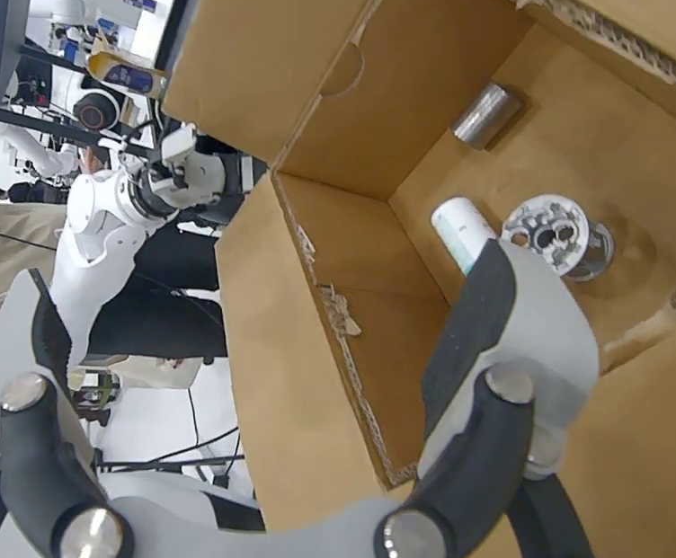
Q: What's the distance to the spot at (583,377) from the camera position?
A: 3.4 inches.
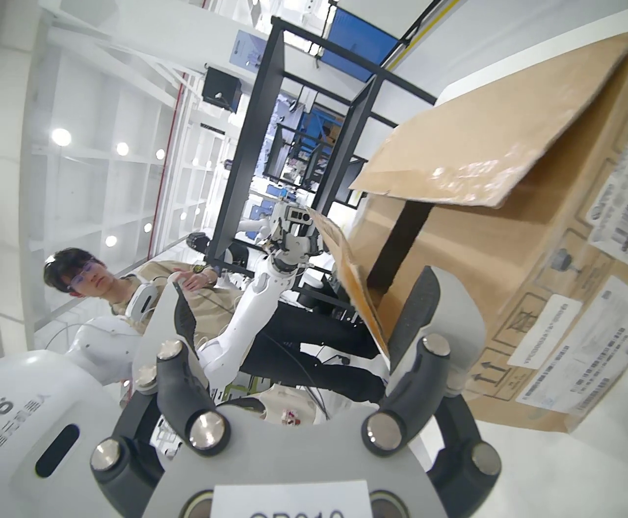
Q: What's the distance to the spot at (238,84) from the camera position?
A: 134.6 inches.
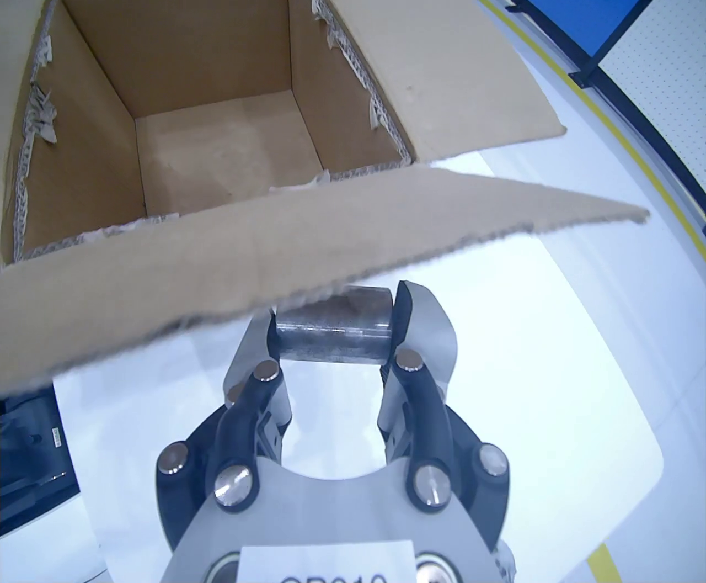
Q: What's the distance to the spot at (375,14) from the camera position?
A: 8.0 inches.
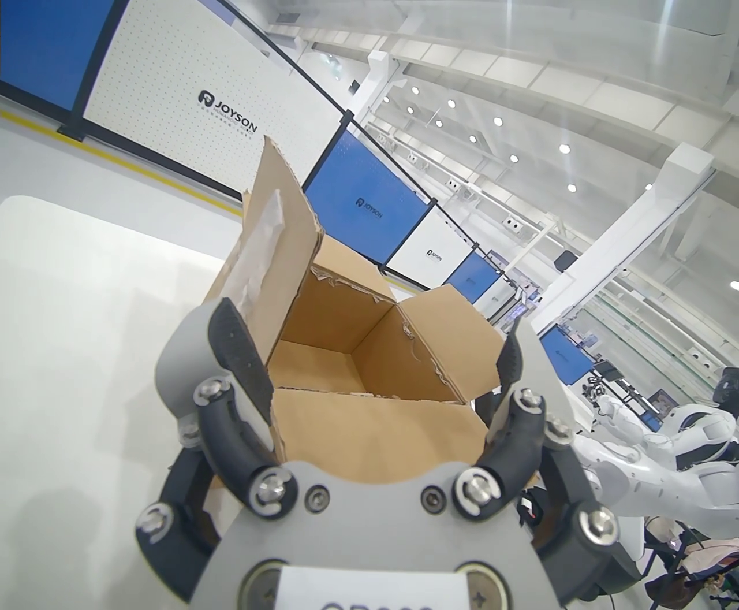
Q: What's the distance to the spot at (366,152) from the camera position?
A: 101.0 inches.
